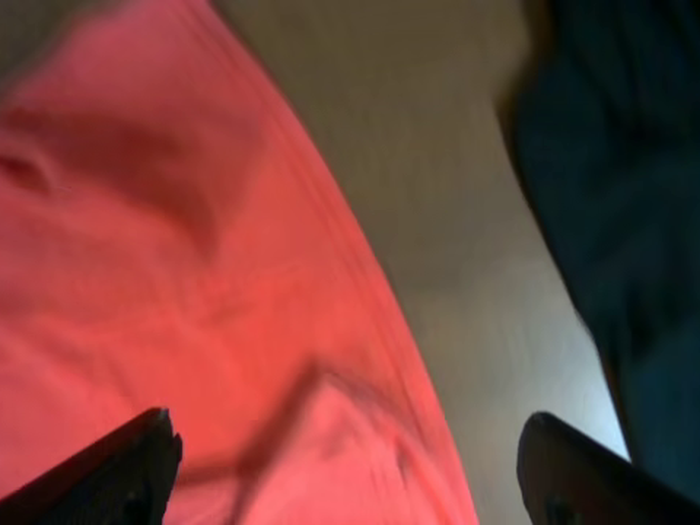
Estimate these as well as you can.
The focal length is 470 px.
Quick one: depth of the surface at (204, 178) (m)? Around 0.246 meters
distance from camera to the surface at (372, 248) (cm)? Around 24.0 centimeters
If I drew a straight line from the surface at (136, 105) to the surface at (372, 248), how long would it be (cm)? Around 14.5 centimeters
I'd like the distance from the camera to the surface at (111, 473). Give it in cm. Around 6.9 centimeters
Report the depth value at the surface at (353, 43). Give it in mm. Around 233 millimeters
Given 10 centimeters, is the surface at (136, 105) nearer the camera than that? No
